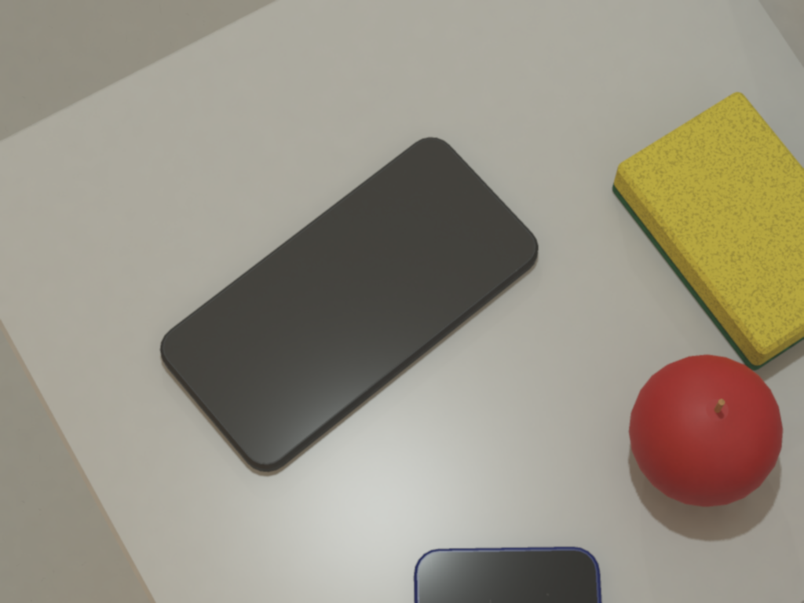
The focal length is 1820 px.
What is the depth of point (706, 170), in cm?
78.5
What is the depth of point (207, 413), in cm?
76.4
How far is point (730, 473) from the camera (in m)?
0.714
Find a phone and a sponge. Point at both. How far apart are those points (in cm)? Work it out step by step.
Phone: at (348, 303), depth ≈ 78.0 cm
Sponge: at (727, 223), depth ≈ 77.7 cm
Difference in the image plane ≈ 16.5 cm
Depth difference = 78.0 - 77.7 = 0.3 cm
Straight-line distance = √(difference in the image plane² + depth difference²) = √(16.5² + 0.3²) = 16.5 cm
